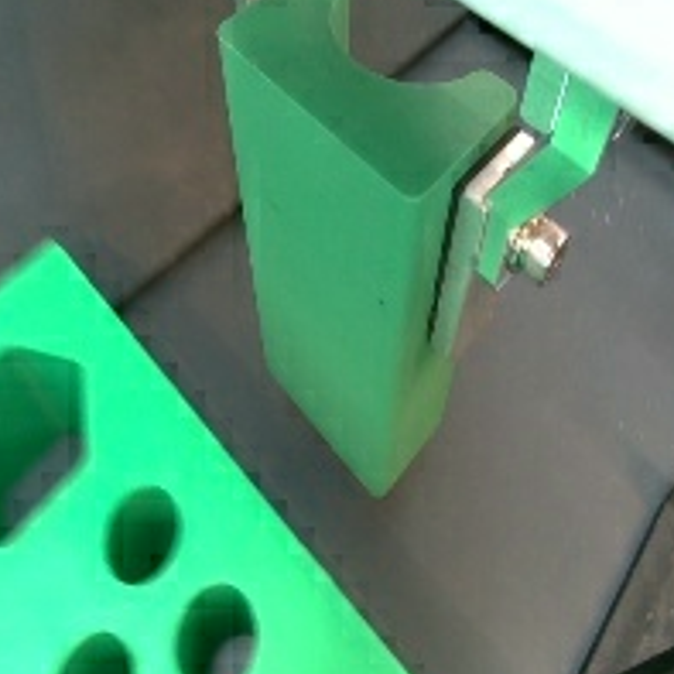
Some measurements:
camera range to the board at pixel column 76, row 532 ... 15.2 cm
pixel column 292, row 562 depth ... 14.9 cm
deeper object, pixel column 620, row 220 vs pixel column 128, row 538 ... Pixel column 620, row 220
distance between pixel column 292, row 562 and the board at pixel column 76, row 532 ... 6.2 cm
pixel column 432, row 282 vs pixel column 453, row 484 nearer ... Pixel column 432, row 282
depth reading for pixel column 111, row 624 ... 14.1 cm
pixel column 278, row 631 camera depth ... 14.1 cm
